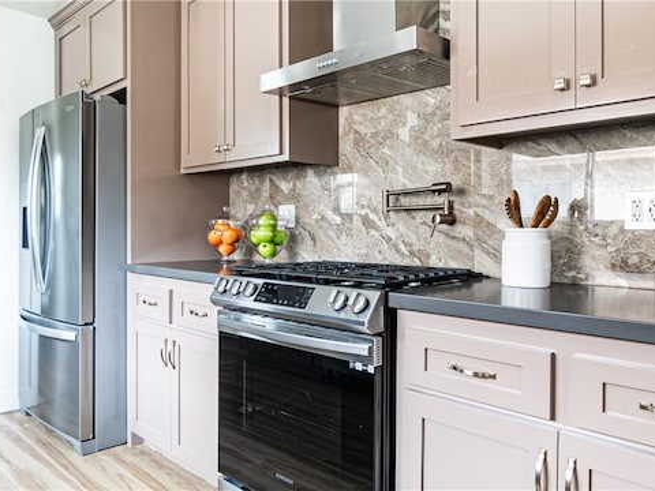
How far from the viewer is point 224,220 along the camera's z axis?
2992 millimetres

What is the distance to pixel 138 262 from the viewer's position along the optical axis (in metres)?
2.84

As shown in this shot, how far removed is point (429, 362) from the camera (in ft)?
5.02

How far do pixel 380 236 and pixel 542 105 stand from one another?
39.0 inches

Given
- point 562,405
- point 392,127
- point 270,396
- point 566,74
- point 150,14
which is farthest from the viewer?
point 150,14

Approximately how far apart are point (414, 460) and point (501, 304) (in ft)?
1.75

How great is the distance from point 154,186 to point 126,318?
2.21 ft

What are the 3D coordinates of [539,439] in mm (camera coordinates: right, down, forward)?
(486, 445, 1307)

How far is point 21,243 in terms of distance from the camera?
331 cm

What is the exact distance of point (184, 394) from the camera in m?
2.43

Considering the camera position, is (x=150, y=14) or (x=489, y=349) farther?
(x=150, y=14)

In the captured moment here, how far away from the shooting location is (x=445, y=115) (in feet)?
7.13

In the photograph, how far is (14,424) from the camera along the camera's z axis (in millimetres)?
3172

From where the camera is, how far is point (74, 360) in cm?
278

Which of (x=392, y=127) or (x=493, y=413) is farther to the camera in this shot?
(x=392, y=127)

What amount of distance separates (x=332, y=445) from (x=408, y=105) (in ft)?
4.38

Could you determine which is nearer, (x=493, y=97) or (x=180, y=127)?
(x=493, y=97)

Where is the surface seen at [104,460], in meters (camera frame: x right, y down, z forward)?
(-1.03, 0.99, 2.67)

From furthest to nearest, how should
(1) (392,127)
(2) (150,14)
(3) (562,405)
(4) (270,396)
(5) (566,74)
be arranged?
(2) (150,14) > (1) (392,127) > (4) (270,396) > (5) (566,74) > (3) (562,405)

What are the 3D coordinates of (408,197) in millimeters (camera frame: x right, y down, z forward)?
(328, -195, 2308)

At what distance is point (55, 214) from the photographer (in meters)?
2.88

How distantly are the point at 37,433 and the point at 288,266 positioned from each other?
1.82 m

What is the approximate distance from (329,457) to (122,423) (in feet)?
4.98
